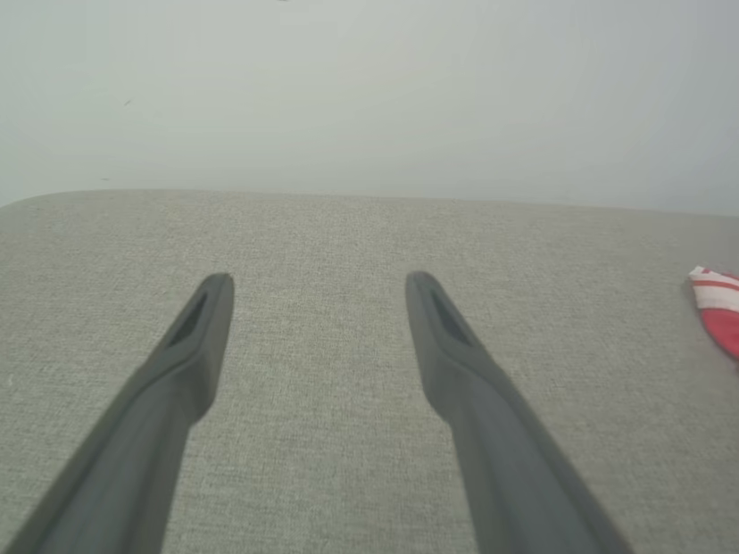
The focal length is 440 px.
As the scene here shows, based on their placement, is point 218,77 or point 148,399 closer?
point 148,399

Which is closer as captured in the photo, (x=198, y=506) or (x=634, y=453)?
(x=198, y=506)

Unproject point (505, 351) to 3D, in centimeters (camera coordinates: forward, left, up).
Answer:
(25.1, -7.4, -4.2)

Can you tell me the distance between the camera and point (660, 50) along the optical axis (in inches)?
19.54

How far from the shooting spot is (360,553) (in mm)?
168

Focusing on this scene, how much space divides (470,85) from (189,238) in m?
0.379

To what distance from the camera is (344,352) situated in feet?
0.799

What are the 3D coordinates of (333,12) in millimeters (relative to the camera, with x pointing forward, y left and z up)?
(475, 42, 300)

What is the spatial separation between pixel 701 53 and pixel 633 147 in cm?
12.1

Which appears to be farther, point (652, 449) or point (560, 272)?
point (560, 272)

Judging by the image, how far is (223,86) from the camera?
52.5 centimetres

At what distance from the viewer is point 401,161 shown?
58.0cm

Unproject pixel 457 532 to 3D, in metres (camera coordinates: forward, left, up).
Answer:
(0.177, -0.034, -0.100)

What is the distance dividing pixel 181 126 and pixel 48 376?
1.408ft

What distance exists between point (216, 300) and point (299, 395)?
0.141 m

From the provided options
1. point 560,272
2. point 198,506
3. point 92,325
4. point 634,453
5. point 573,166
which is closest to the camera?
point 198,506

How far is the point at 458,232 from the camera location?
1.204 ft

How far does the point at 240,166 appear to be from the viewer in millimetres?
587

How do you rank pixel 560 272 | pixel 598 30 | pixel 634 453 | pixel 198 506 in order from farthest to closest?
pixel 598 30
pixel 560 272
pixel 634 453
pixel 198 506

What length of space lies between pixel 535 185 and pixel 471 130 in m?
0.118

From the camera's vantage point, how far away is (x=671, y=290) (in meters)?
0.309

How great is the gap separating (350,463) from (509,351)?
0.110m

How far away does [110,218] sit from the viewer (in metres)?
0.371
